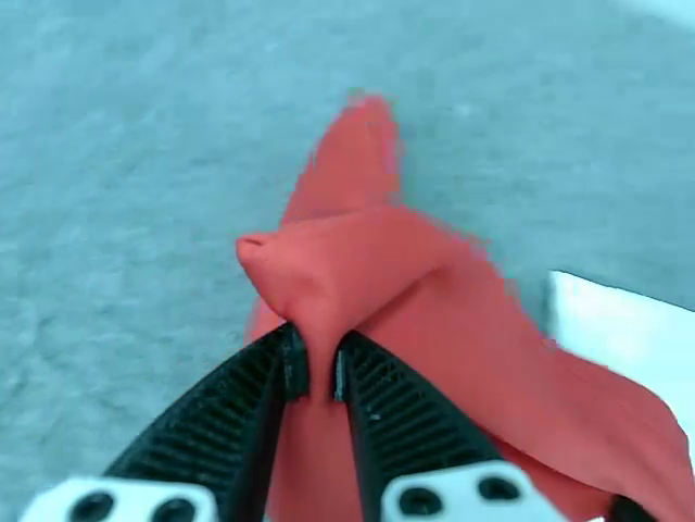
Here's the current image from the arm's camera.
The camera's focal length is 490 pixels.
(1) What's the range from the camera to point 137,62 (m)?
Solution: 0.239
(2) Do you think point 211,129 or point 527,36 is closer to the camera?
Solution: point 211,129
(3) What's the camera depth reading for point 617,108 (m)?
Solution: 0.317
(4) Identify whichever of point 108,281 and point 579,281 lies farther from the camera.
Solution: point 579,281
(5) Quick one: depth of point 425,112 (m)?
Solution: 0.277
